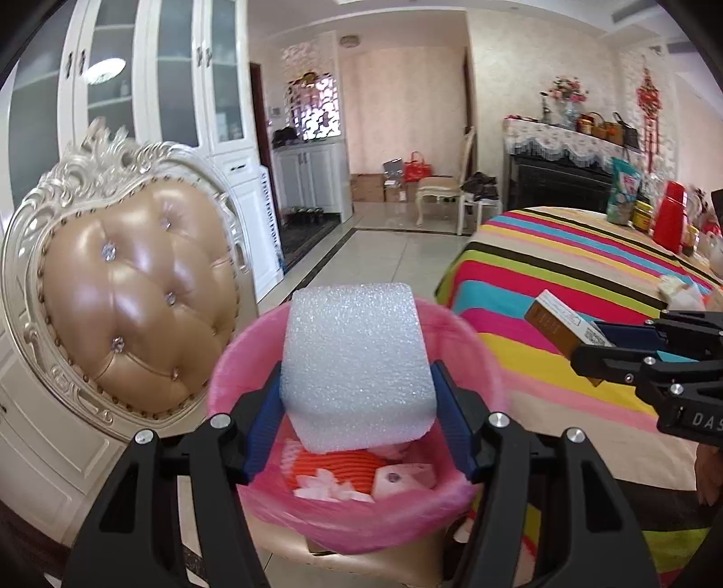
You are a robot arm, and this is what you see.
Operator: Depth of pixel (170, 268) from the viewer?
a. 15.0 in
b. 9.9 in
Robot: a
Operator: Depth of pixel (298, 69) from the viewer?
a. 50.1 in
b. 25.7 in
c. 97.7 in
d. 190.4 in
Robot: c
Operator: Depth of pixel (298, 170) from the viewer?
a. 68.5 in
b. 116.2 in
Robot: b
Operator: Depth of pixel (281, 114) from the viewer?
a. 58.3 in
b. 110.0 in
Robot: b
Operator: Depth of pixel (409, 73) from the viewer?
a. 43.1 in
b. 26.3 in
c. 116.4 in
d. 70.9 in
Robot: c
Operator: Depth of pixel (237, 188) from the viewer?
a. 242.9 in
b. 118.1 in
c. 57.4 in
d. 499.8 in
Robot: c
